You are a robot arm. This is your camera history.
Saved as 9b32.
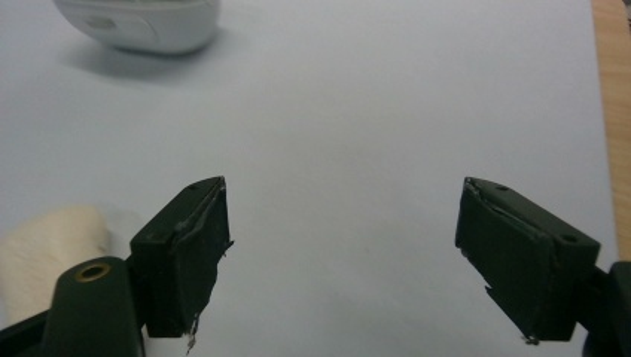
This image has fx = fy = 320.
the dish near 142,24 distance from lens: 24.8 cm
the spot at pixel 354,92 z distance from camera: 24.8 cm
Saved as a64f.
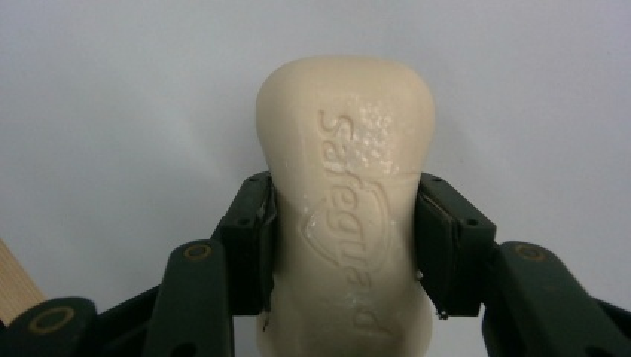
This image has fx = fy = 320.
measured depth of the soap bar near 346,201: 8.0 cm
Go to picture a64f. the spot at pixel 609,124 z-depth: 16.8 cm
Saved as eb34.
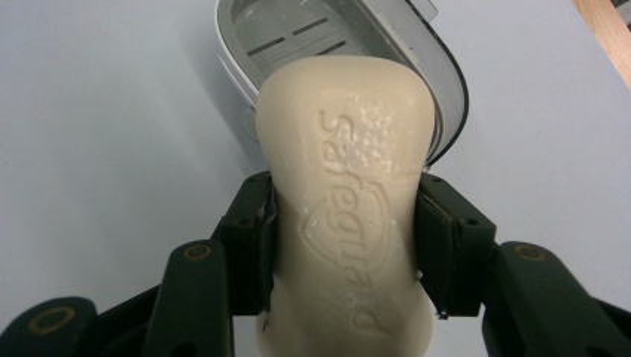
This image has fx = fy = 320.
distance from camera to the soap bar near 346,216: 8.0 cm
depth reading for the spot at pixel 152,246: 17.5 cm
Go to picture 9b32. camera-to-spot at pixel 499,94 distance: 25.0 cm
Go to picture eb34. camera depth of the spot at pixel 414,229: 8.9 cm
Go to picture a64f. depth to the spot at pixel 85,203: 14.1 cm
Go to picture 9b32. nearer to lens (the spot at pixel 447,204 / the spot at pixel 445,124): The spot at pixel 447,204
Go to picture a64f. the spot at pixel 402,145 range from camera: 8.3 cm
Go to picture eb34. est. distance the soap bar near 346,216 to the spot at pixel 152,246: 13.7 cm
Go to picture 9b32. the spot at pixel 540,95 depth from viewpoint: 25.0 cm
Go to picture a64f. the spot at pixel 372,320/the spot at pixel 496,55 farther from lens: The spot at pixel 496,55
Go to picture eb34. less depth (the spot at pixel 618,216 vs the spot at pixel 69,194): The spot at pixel 69,194
